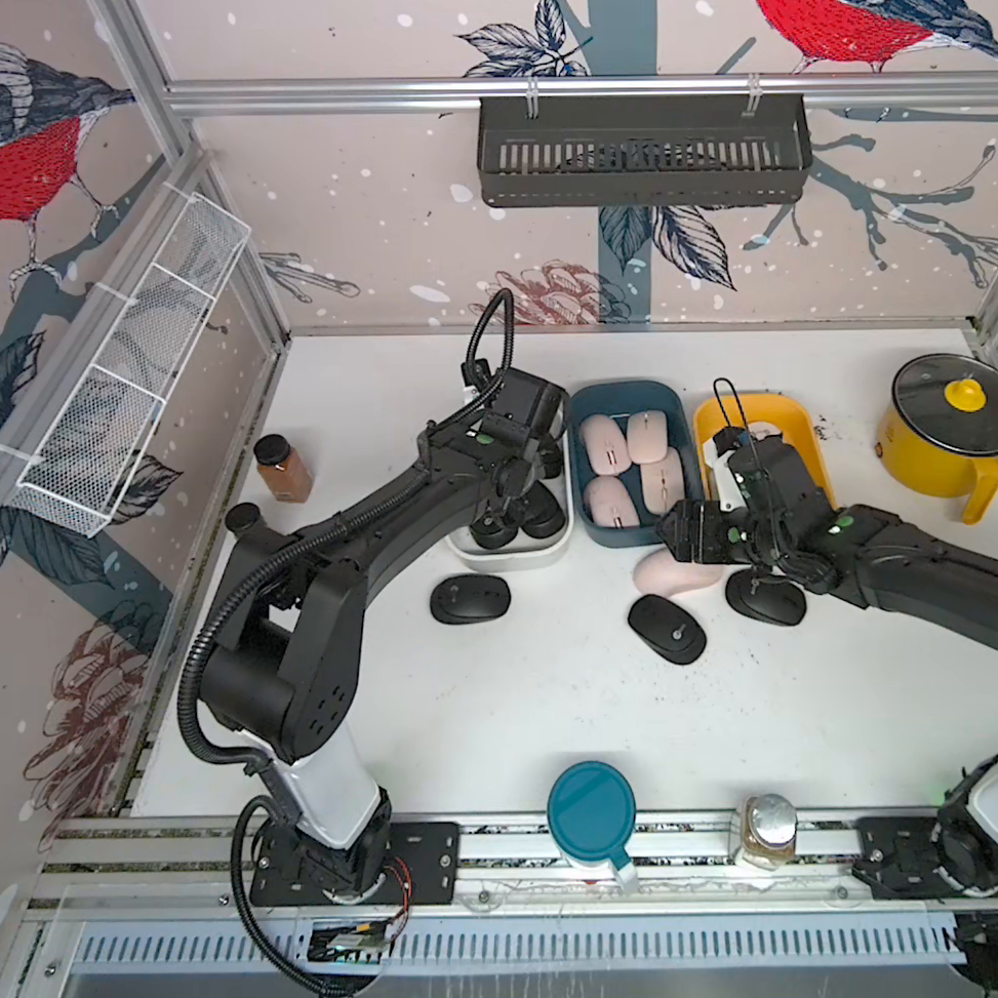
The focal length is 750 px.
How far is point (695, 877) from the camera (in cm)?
74.2
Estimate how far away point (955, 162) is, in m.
1.05
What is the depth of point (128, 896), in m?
0.73
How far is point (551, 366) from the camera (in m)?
1.25
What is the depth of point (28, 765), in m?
0.74
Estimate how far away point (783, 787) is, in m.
0.79
